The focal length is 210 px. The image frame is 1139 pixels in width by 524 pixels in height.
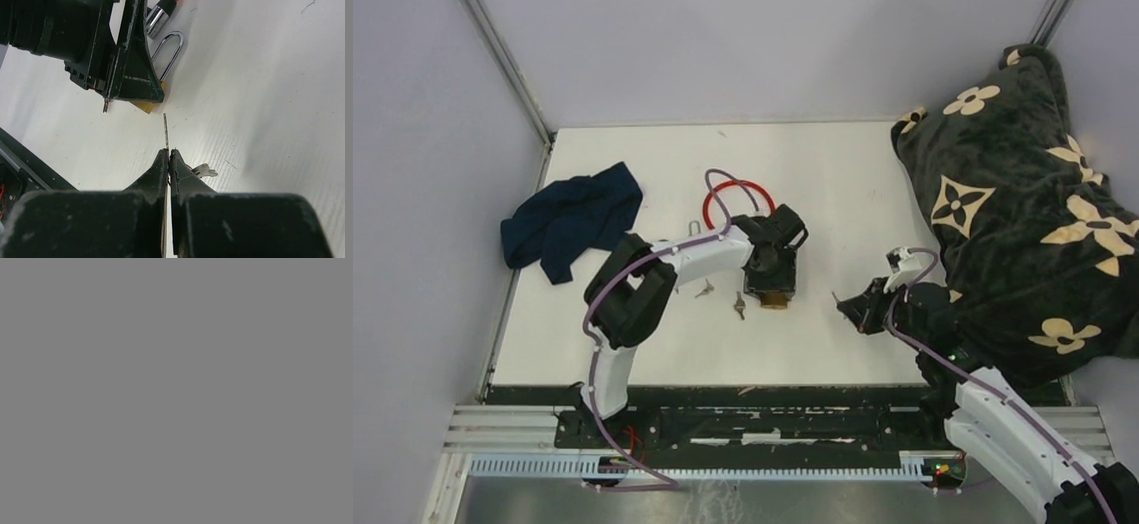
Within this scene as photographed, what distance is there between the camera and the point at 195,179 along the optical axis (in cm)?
9.2

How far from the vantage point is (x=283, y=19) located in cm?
21.8

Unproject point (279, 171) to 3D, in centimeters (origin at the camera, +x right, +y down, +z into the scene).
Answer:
(10.0, 3.9, 19.5)

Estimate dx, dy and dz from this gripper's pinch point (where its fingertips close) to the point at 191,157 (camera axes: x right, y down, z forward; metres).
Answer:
(0.024, 0.016, 0.094)

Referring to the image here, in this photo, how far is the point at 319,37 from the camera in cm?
19.7

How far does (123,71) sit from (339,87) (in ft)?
0.638

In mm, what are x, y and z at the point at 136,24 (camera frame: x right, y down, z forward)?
(-33, -98, 194)

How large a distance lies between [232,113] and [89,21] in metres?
0.165

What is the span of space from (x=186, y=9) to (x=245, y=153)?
0.694ft

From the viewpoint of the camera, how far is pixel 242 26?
0.240m

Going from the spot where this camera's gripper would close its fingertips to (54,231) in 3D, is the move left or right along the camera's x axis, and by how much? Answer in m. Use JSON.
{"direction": "left", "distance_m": 0.016}

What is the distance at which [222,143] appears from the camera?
228 mm

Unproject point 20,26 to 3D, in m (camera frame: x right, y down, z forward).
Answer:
(-0.113, -0.077, 0.155)

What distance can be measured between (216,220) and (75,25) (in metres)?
0.200

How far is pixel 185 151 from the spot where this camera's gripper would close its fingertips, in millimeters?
101

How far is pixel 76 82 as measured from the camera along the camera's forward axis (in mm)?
224

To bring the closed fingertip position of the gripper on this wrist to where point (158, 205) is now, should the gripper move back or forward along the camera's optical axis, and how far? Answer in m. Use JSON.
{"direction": "back", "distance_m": 0.106}

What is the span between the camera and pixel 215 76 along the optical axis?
24.6cm

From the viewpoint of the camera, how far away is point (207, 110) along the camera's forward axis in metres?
0.244

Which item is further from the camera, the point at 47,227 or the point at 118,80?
the point at 118,80

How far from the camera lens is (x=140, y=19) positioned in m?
0.192

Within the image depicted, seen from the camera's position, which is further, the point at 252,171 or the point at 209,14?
the point at 209,14

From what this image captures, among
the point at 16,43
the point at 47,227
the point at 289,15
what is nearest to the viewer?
the point at 47,227

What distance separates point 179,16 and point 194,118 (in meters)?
0.151

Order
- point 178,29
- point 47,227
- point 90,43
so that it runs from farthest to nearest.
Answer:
point 178,29 > point 90,43 > point 47,227

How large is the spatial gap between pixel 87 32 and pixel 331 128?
9.06 inches
